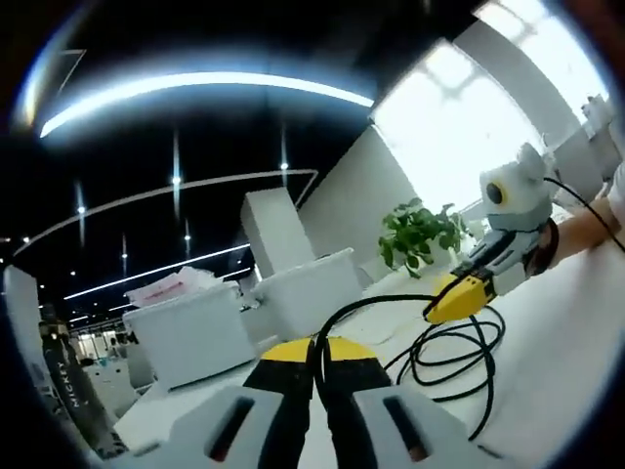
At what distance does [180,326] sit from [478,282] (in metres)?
0.694

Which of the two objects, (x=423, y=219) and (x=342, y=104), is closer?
(x=423, y=219)

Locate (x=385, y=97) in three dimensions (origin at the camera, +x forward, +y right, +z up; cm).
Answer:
(236.1, 94.4, 203.2)

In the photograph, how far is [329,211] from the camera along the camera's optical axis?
3950 millimetres

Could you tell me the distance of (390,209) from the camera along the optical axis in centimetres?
283.9

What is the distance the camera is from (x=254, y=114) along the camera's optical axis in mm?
2098

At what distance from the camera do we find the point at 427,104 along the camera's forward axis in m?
1.957

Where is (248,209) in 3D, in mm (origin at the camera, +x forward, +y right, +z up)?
(3148, -1142, 457)

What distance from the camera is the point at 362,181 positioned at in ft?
10.328

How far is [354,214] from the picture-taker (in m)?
3.431

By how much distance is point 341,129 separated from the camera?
9.557 ft

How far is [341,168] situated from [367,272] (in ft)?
8.252

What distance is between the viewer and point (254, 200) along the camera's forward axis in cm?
310.3

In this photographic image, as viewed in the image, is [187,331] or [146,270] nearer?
[187,331]

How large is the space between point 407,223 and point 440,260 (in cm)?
23.5

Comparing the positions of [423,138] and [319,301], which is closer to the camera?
[319,301]

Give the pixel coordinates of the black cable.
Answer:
(444, 348)

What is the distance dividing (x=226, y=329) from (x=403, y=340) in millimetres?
514

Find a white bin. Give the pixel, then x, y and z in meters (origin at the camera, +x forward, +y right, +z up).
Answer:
(191, 327), at (0.497, -0.390, -0.273)
